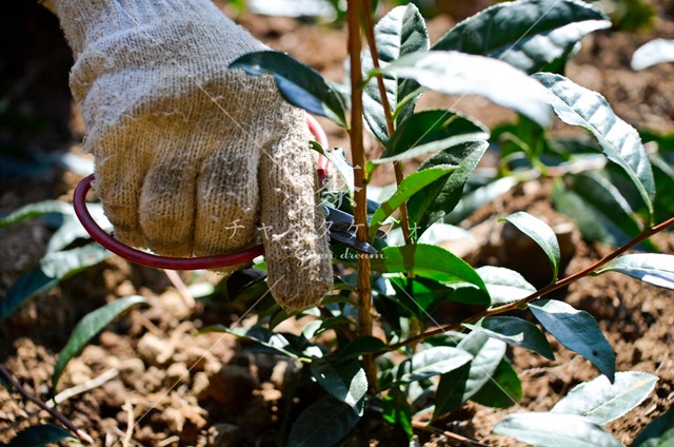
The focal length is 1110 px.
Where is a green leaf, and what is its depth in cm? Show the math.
Location: (475, 80)
Endpoints: (391, 63), (549, 108)
Apparent size = sqrt((549 - 391)^2 + (108 - 63)^2) = 164 px
True size ≈ 7.5 cm
Distance = focal length * true size / apparent size = 1110 * 7.5 / 164 = 50.8 cm
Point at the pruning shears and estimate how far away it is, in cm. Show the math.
Location: (144, 258)
Endpoints: (94, 237), (380, 231)
Apparent size = sqrt((380 - 94)^2 + (237 - 231)^2) = 286 px
True size ≈ 15.7 cm
Distance = focal length * true size / apparent size = 1110 * 15.7 / 286 = 60.9 cm
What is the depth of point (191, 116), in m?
0.618
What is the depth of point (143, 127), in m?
0.614
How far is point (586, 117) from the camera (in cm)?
64.0
